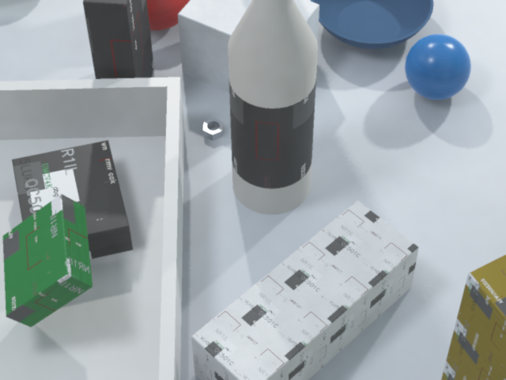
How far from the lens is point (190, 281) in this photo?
3.383 ft

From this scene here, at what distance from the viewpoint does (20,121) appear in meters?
1.113

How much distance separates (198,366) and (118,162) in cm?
25.4

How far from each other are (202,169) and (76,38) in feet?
0.764

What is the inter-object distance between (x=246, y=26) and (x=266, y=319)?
24.1cm

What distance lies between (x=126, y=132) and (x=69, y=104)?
2.67 inches

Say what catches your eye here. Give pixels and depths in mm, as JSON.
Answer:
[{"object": "box", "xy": [309, 302], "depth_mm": 940}]

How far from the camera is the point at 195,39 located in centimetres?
114.1

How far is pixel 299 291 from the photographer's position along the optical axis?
37.27 inches

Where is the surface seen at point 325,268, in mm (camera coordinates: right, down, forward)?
(62, 67, 961)

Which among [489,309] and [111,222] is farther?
[111,222]

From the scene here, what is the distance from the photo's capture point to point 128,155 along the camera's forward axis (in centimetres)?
112.0

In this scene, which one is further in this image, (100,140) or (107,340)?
(100,140)

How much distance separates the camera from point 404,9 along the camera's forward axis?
4.066ft

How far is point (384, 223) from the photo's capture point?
990 millimetres

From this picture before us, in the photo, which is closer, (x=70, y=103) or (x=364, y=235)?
(x=364, y=235)

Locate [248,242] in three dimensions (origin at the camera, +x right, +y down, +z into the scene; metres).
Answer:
(-0.004, 0.049, 1.058)

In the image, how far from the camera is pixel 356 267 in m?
0.962
